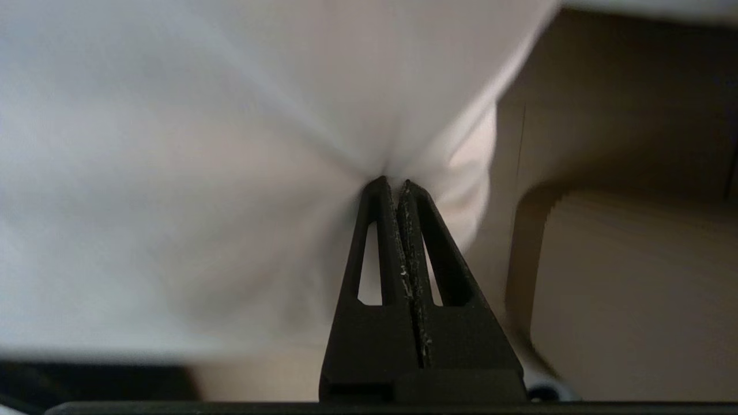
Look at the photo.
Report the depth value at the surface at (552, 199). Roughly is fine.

About 53 centimeters.

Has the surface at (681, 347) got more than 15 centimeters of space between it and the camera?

Yes.

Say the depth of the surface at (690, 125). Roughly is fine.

About 58 centimeters.

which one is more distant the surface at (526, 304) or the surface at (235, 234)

The surface at (526, 304).

